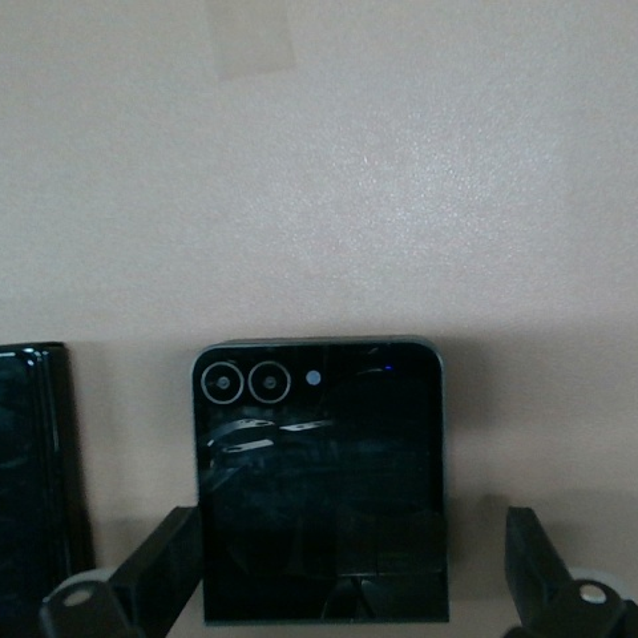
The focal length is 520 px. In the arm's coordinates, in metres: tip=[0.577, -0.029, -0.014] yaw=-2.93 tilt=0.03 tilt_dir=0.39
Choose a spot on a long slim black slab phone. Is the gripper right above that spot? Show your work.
Long slim black slab phone: at (12, 465)
Spot straight below the gripper: (354, 519)
Gap right in the image ≈ -0.099 m
Gap up in the image ≈ 0.024 m
Image right, in the arm's axes = (cos(yaw), sin(yaw)) = (cos(-2.93), sin(-2.93)) = (-0.978, -0.210)
Image up, in the arm's axes = (-sin(yaw), cos(yaw)) = (0.210, -0.978)
Move = gap right × image right + gap up × image up = -0.099 × (-0.978, -0.210) + 0.024 × (0.210, -0.978) = (0.102, -0.003) m
Goal = tip + move = (0.577, -0.029) + (0.102, -0.003) = (0.679, -0.032) m
Distance to move = √(0.102² + (-0.003)²) = 0.102 m
Lined up (within 0.02 m)? 0.102 ≥ 0.02, so no
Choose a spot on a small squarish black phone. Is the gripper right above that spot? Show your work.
Small squarish black phone: at (319, 479)
Spot straight below the gripper: (354, 519)
Gap right in the image ≈ -0.007 m
Gap up in the image ≈ 0.023 m
Image right, in the arm's axes = (cos(yaw), sin(yaw)) = (cos(-2.93), sin(-2.93)) = (-0.978, -0.210)
Image up, in the arm's axes = (-sin(yaw), cos(yaw)) = (0.210, -0.978)
Move = gap right × image right + gap up × image up = -0.007 × (-0.978, -0.210) + 0.023 × (0.210, -0.978) = (0.012, -0.021) m
Goal = tip + move = (0.577, -0.029) + (0.012, -0.021) = (0.589, -0.050) m
Distance to move = √(0.012² + (-0.021)²) = 0.024 m
Lined up (within 0.02 m)? 0.024 ≥ 0.02, so no
